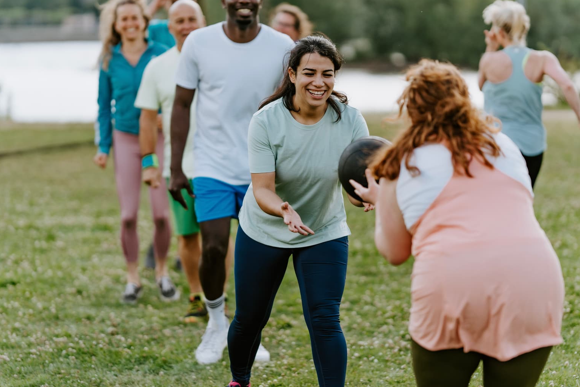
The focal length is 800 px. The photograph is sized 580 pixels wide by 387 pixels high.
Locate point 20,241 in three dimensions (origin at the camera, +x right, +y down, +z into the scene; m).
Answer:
(-3.08, 0.55, 9.09)

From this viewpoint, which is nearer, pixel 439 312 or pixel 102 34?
pixel 439 312

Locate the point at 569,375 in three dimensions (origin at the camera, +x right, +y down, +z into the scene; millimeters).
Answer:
(1693, 1102, 4860)

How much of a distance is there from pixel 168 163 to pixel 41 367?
1.82 m

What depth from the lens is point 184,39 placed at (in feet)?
20.2

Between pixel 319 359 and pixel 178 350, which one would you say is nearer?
pixel 319 359

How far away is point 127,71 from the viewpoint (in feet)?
21.8

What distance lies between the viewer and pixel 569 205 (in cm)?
1058

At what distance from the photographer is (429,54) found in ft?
194

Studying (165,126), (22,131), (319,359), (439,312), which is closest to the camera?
(439,312)

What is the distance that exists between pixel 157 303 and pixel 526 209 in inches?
177

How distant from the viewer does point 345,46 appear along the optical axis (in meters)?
60.7

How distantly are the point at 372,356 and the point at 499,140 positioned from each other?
2.81 meters

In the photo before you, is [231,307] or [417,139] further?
[231,307]

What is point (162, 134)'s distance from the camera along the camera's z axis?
274 inches

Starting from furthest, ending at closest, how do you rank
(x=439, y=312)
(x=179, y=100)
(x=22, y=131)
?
1. (x=22, y=131)
2. (x=179, y=100)
3. (x=439, y=312)

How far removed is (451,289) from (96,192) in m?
10.3

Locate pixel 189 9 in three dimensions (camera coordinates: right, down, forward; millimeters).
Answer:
(-763, -1405, 6096)

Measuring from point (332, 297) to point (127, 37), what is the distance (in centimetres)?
363

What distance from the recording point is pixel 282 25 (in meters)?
7.59

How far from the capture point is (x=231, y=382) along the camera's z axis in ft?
14.7

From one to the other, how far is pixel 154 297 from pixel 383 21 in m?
57.3

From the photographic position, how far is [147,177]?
6194 mm
